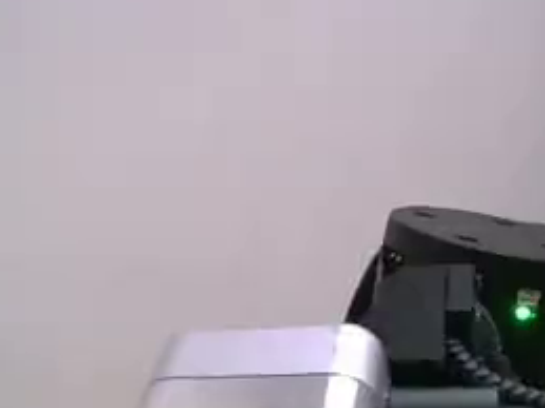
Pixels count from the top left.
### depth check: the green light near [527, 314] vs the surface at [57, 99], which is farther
The surface at [57, 99].

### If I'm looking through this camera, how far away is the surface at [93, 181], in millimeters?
933 millimeters.

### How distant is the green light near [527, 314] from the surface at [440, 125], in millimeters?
683 millimeters.

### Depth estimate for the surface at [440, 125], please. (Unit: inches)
34.5 inches.

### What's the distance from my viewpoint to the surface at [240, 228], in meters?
0.924 meters.

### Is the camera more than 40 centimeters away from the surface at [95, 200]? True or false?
True.

